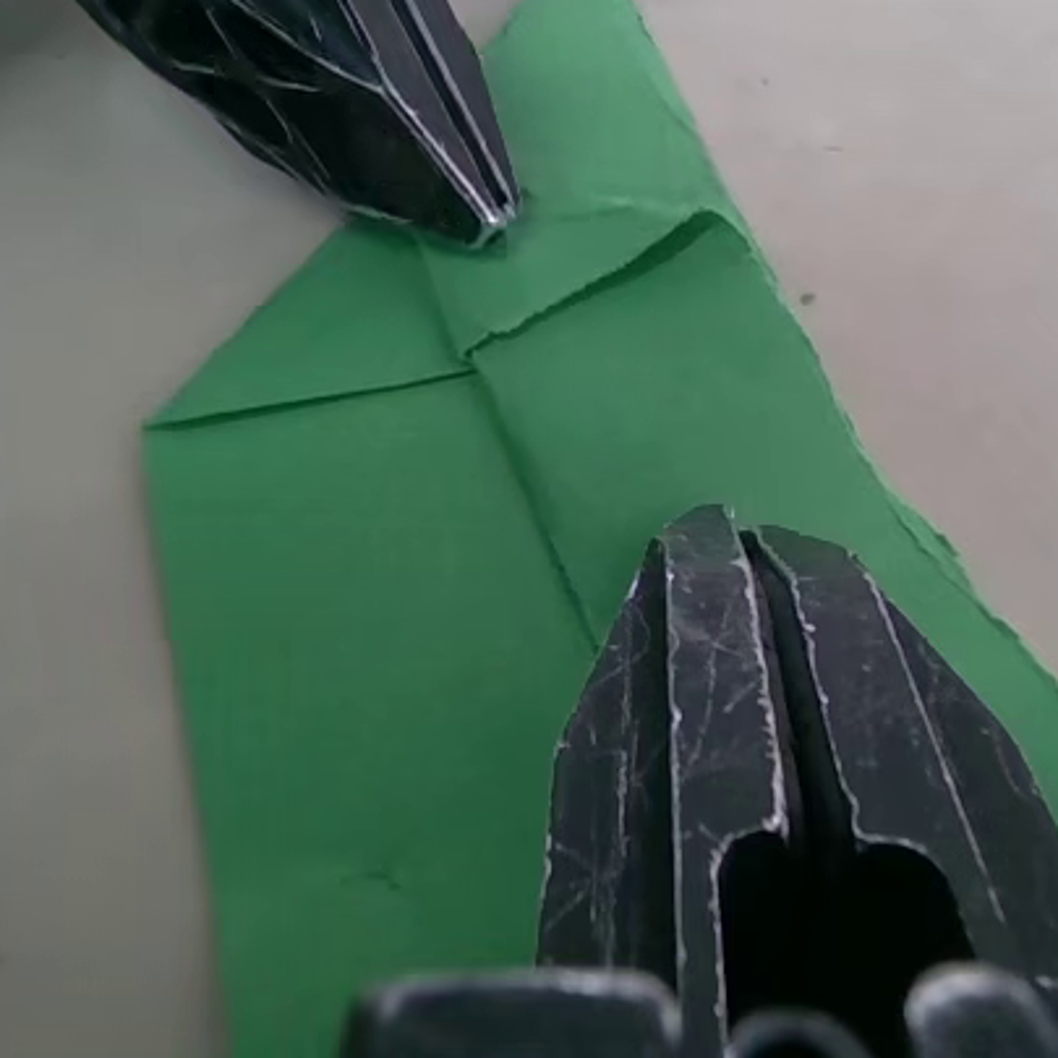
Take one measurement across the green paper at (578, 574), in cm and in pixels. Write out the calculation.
Real span ≈ 7.8 cm
Edge pixels: (204, 823), (835, 404)
Span in the image = √((835 - 204)² + (823 - 404)²) = 757 px
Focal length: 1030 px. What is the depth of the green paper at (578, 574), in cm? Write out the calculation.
Depth = focal length · real span / span in the image = 1030 · 7.8 / 757 = 10.6 cm
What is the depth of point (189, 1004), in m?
0.09
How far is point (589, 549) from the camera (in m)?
0.11
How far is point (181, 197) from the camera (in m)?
0.13
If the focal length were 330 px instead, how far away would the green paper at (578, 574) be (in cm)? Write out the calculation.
Depth = focal length · real span / span in the image = 330 · 7.8 / 757 = 3.4 cm
